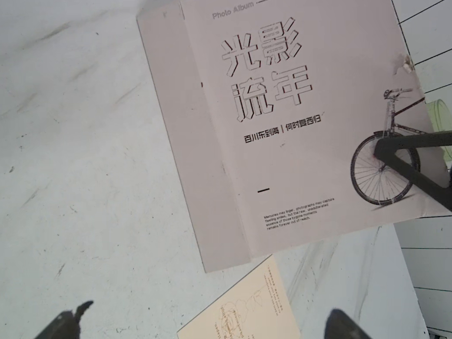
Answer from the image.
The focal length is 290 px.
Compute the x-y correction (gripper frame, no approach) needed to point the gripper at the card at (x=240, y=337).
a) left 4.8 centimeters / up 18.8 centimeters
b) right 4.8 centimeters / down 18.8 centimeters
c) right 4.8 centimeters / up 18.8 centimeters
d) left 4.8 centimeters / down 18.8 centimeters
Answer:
b
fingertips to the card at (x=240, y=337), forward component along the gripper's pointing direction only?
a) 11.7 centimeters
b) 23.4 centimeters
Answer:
a
